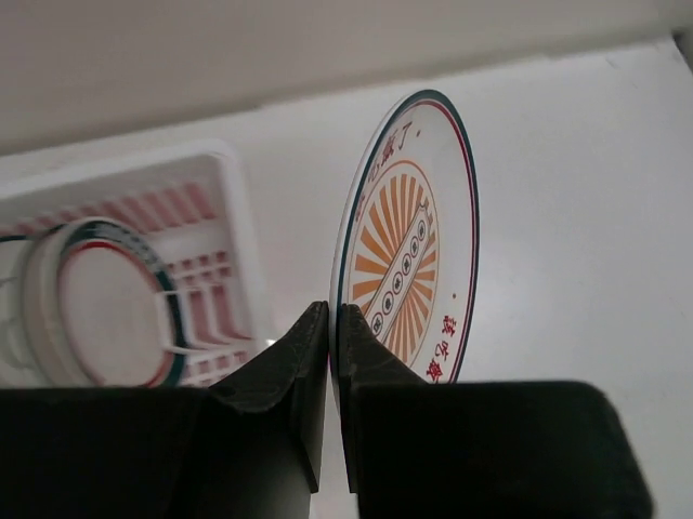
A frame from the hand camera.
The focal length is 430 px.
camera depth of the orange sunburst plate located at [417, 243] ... 8 in
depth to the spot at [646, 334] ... 19 in
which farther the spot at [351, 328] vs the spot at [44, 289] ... the spot at [44, 289]
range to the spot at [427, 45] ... 21 in
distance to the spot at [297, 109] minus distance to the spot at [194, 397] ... 21 in
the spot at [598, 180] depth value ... 22 in
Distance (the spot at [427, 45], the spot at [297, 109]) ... 7 in
